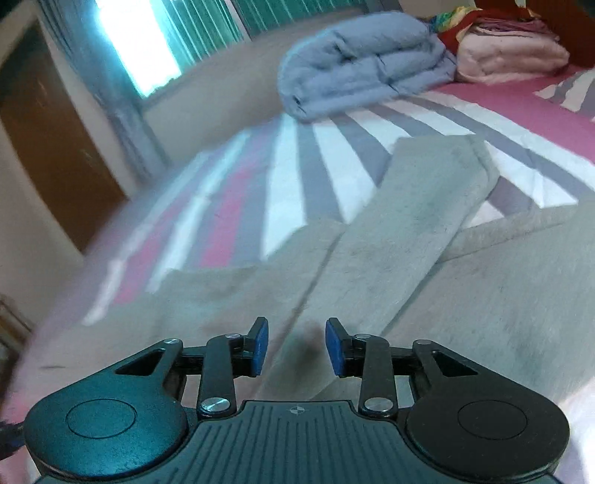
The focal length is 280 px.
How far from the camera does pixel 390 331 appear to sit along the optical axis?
0.147 m

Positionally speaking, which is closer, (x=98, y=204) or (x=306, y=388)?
(x=306, y=388)

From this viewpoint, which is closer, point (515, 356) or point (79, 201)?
point (515, 356)

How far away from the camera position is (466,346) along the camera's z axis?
13.5 centimetres

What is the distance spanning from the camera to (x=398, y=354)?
0.280ft

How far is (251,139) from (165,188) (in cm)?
31.0

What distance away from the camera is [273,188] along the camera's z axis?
0.409 metres

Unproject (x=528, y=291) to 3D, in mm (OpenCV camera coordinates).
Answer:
(154, 23, 139)

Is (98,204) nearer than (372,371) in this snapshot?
No

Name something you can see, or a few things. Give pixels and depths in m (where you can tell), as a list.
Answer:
- bedspread (298, 168): 0.435 m
- rolled blue-grey duvet (361, 63): 0.599 m
- pink folded blanket (510, 56)

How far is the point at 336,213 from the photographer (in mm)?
291

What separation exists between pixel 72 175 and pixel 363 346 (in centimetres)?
224.2

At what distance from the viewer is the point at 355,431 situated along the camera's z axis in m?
0.048

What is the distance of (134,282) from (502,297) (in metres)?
0.454

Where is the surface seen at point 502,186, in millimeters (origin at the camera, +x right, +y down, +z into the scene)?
(203, -71, 217)

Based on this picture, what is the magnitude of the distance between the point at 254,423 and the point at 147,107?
1823mm

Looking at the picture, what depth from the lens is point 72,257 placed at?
178.4cm

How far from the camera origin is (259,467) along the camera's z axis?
3.8 cm
